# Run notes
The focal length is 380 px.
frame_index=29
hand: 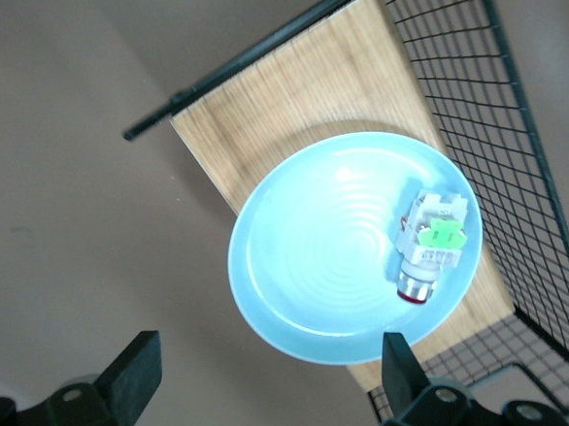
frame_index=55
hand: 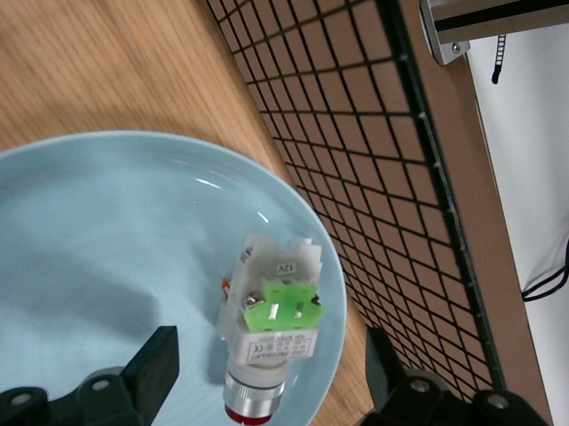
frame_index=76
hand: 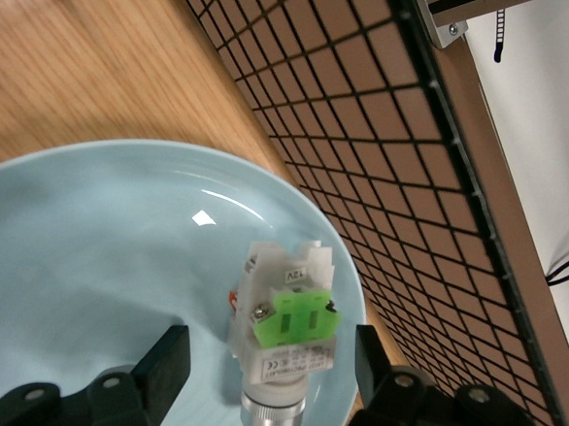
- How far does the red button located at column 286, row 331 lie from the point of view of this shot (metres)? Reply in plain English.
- 0.140 m, roughly.
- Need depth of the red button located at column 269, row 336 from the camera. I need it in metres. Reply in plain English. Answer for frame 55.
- Somewhere near 0.154 m.
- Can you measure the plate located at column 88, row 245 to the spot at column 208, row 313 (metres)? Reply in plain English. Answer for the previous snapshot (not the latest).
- Somewhere around 0.060 m.
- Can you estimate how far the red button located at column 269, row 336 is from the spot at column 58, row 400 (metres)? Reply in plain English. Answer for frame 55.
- approx 0.074 m
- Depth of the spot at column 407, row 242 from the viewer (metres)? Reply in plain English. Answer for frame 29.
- Somewhere near 0.266 m.
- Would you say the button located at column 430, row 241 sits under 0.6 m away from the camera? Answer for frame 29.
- Yes
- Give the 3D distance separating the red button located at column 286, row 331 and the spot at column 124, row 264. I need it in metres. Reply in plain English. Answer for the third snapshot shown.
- Roughly 0.065 m in a straight line.
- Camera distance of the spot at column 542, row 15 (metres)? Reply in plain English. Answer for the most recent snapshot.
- Maybe 0.430 m.
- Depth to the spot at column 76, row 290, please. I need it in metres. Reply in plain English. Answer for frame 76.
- About 0.136 m.
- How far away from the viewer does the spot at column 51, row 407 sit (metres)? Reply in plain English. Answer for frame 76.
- I'd estimate 0.101 m.
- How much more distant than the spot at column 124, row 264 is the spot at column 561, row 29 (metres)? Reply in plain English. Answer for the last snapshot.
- I'd say 0.308 m.
